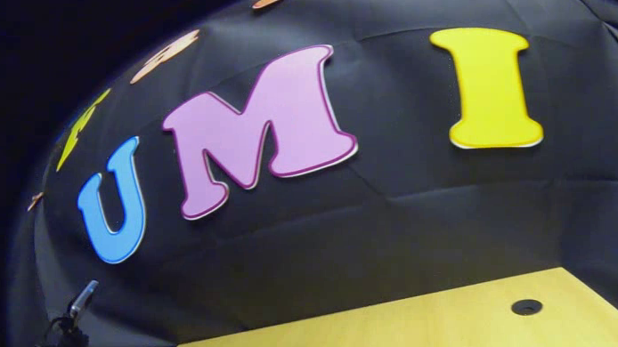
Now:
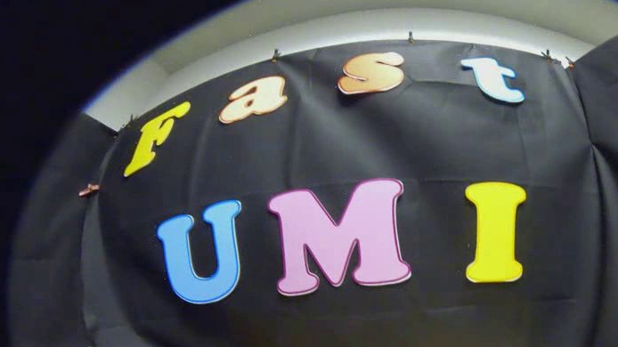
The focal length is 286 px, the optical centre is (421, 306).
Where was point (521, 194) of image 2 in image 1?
[519, 41]
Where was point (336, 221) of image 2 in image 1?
[240, 109]
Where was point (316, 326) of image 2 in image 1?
[244, 252]
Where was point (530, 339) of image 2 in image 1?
[563, 241]
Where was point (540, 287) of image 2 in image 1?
[572, 163]
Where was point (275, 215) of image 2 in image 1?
[170, 132]
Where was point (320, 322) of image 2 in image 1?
[244, 244]
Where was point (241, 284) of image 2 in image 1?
[150, 224]
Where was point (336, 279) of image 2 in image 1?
[248, 180]
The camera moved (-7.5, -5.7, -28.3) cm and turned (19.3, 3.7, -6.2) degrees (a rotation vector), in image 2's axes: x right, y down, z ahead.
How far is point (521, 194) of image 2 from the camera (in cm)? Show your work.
Same point in image 1: (519, 41)
Lens distortion: too large to triangulate
Estimated depth ~ 69.5 cm
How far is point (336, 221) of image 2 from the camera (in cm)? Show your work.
Same point in image 1: (240, 109)
Lens distortion: too large to triangulate
Estimated depth ~ 66.9 cm
